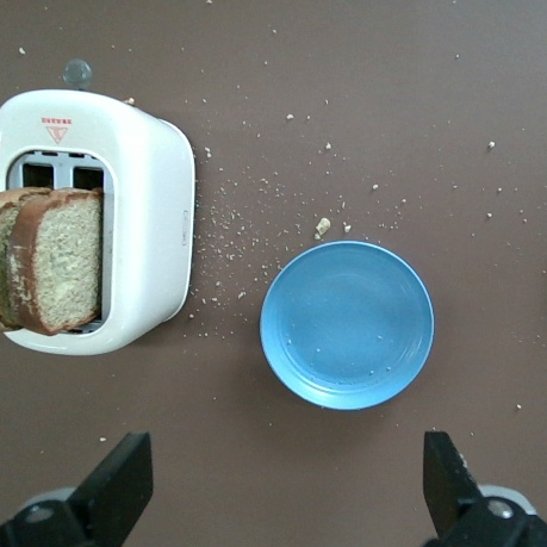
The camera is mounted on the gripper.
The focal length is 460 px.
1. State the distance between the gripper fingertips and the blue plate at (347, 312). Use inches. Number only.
15.0
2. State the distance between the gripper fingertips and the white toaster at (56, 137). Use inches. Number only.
12.9
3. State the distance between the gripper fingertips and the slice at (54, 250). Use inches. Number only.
10.1
